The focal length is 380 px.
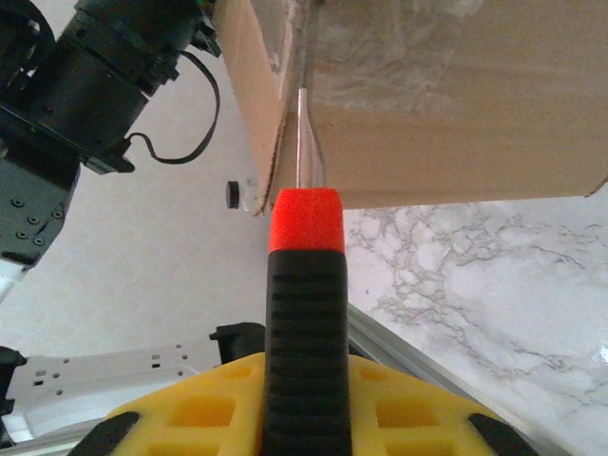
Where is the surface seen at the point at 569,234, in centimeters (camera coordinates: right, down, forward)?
(13.8, 0.2, 19.3)

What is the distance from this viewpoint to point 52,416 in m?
0.34

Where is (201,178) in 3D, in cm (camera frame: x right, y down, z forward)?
(-18.8, -9.8, 69.2)

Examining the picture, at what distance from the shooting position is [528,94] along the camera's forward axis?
0.406 ft

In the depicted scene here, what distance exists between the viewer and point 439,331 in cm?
29.1

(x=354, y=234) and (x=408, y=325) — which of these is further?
(x=354, y=234)

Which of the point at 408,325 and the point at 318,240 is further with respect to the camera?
the point at 408,325

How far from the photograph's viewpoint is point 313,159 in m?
0.08

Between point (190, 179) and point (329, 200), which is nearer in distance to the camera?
point (329, 200)

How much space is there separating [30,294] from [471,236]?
68.5 centimetres

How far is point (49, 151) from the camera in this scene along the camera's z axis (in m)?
0.22

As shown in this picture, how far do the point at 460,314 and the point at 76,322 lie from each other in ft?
2.12

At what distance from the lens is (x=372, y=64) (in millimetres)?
99

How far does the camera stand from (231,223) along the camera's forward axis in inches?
28.50

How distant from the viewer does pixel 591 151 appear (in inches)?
5.99

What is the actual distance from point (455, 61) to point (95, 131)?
0.20 metres

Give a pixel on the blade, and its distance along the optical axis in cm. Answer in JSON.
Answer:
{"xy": [306, 142], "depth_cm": 8.0}

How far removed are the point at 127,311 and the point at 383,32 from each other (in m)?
0.70
